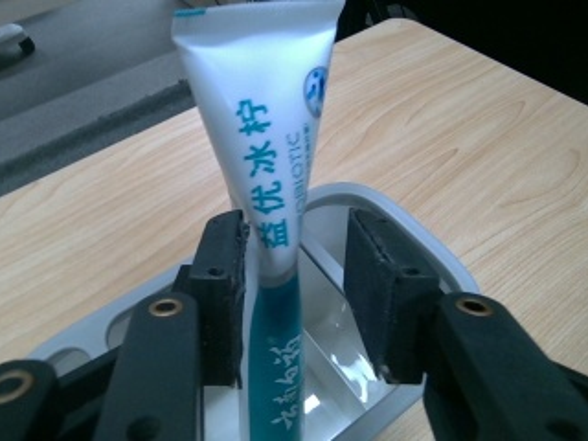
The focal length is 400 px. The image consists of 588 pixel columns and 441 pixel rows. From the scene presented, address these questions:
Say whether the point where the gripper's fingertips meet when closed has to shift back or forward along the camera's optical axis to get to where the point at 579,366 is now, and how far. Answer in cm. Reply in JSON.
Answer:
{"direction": "forward", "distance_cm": 12.2}

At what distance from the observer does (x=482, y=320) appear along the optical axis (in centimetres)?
6.8

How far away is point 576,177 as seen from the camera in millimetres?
324

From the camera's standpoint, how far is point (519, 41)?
1154 millimetres

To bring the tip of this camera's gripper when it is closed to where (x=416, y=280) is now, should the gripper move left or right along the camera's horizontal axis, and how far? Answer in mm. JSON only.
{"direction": "right", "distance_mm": 23}

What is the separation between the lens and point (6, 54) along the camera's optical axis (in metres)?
1.43

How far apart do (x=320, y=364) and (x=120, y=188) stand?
20.0 cm

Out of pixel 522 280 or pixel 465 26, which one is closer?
pixel 522 280

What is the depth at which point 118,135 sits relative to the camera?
3.949 feet

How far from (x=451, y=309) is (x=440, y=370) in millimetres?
11

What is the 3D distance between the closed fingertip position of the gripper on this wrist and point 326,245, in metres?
0.06

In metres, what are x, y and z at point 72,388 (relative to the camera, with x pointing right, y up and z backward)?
(-0.037, -0.028, -0.062)

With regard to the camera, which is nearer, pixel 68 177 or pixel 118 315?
pixel 118 315

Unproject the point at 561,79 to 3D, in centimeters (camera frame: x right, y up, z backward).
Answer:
(70.5, 37.4, -112.5)

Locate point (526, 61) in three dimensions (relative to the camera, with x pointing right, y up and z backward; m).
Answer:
(0.642, 0.442, -1.168)

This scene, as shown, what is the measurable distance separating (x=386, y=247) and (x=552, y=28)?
1.27 m

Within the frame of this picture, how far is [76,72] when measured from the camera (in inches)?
54.48

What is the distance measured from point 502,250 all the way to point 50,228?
318 millimetres

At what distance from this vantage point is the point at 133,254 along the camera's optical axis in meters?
0.27

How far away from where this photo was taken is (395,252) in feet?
0.27

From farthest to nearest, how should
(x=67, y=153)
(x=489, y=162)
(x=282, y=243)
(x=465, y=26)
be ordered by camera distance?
(x=465, y=26), (x=67, y=153), (x=489, y=162), (x=282, y=243)

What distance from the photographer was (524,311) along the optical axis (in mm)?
255

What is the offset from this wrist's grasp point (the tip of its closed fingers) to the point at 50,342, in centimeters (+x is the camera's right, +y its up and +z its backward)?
(-7.4, -3.0, -0.2)

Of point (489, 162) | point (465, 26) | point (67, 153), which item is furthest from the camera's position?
point (465, 26)

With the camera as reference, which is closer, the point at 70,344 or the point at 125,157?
the point at 70,344

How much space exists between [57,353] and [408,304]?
0.345 feet
